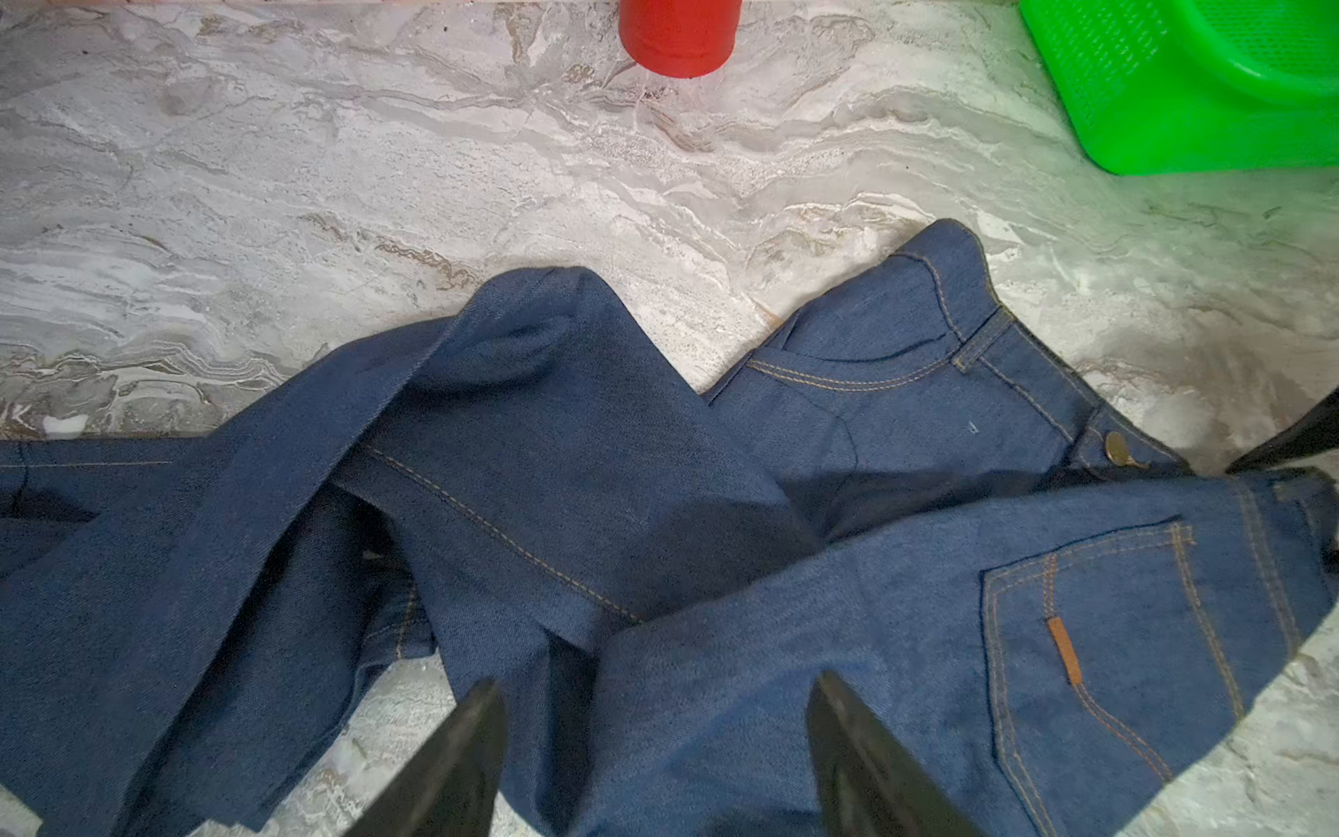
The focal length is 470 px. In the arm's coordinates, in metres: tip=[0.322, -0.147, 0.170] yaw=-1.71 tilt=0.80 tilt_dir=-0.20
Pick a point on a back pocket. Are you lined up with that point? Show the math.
Back pocket: pixel (1102, 638)
Where the gripper would land, going straight down: (634, 654)
Gap right in the picture ≈ 0.241 m
Gap up in the picture ≈ 0.000 m
Picture right, in the arm's axes = (cos(yaw), sin(yaw)) = (cos(-1.71), sin(-1.71)) = (-0.139, -0.990)
Picture up, in the arm's axes = (-sin(yaw), cos(yaw)) = (0.990, -0.139)
Move = gap right × picture right + gap up × picture up = 0.241 × (-0.139, -0.990) + 0.000 × (0.990, -0.139) = (-0.033, -0.239) m
Target = tip + move = (0.322, -0.147) + (-0.033, -0.239) = (0.289, -0.386) m
Length of the move = √((-0.033)² + (-0.239)²) = 0.241 m
Lined up (within 0.02 m)? 0.241 ≥ 0.02, so no
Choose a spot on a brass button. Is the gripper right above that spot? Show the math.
Brass button: pixel (1116, 448)
Where the gripper would land, going straight down: (634, 654)
Gap right in the picture ≈ 0.287 m
Gap up in the picture ≈ 0.098 m
Picture right, in the arm's axes = (cos(yaw), sin(yaw)) = (cos(-1.71), sin(-1.71)) = (-0.139, -0.990)
Picture up, in the arm's axes = (-sin(yaw), cos(yaw)) = (0.990, -0.139)
Move = gap right × picture right + gap up × picture up = 0.287 × (-0.139, -0.990) + 0.098 × (0.990, -0.139) = (0.057, -0.298) m
Target = tip + move = (0.322, -0.147) + (0.057, -0.298) = (0.379, -0.445) m
Length of the move = √(0.057² + (-0.298)²) = 0.303 m
Lined up (within 0.02 m)? 0.303 ≥ 0.02, so no
